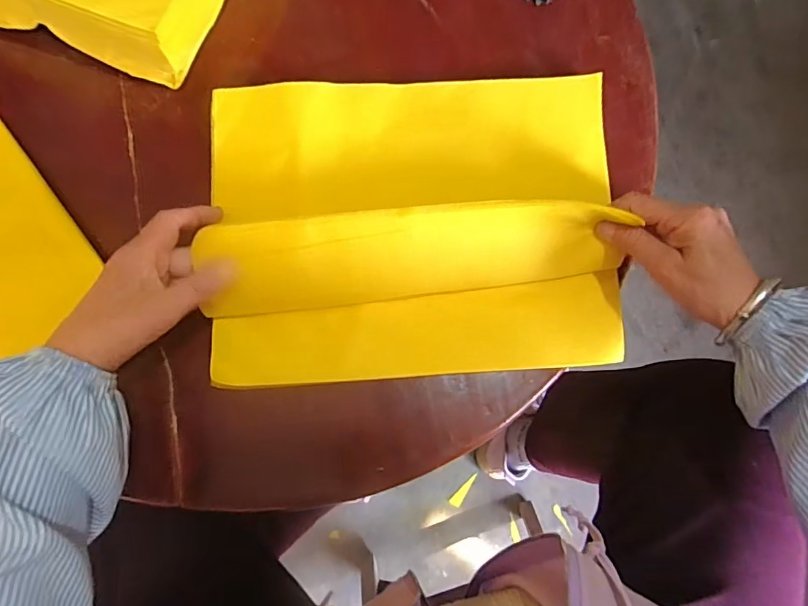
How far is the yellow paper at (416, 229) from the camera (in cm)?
40.9
